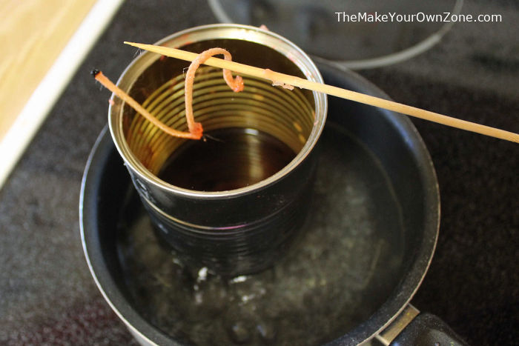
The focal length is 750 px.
the metal can lip at (219, 34) distance from lens - 29.0 cm.
distant one of the dark melted wax in can at (227, 161), the wooden skewer at (335, 92) - The dark melted wax in can.
viewer distance to the spot at (458, 296) - 33.8 cm.
farther object (the spot at (354, 222) | the spot at (447, 16)) - The spot at (447, 16).
the spot at (42, 291) camera range - 34.3 cm.
